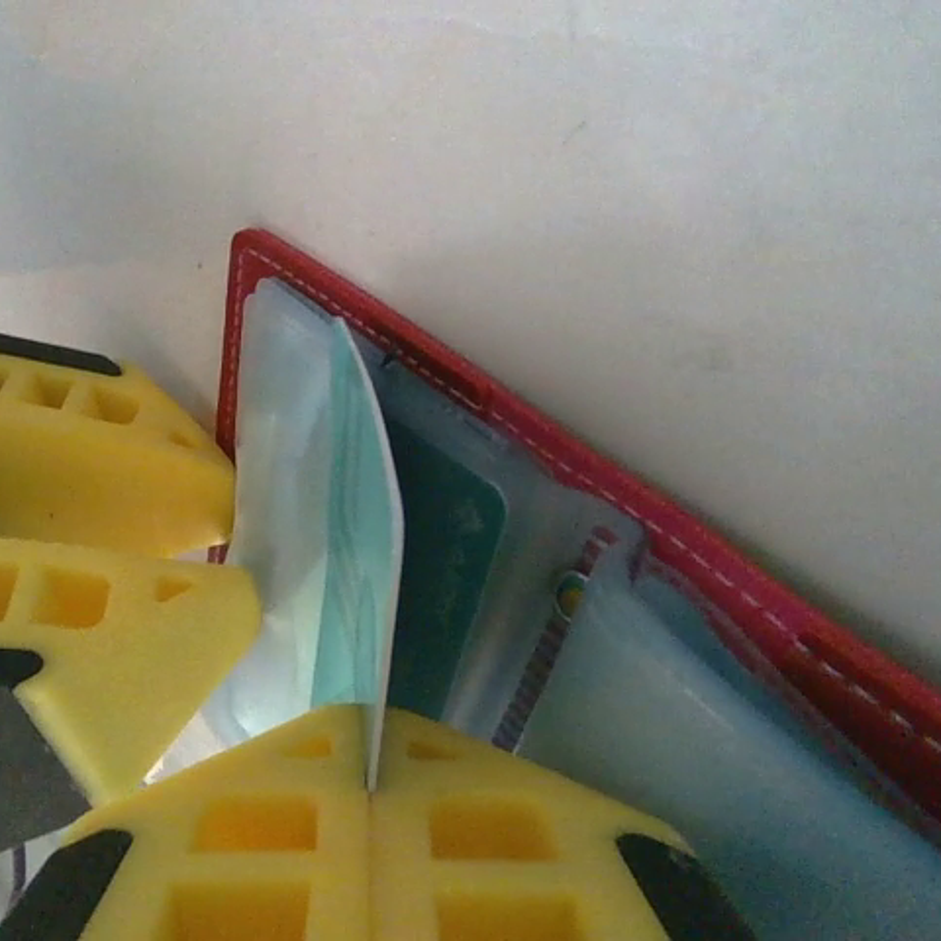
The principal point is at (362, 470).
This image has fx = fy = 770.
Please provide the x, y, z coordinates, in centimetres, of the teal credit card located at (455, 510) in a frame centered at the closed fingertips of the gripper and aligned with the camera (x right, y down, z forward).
(1.1, -2.8, 0.7)
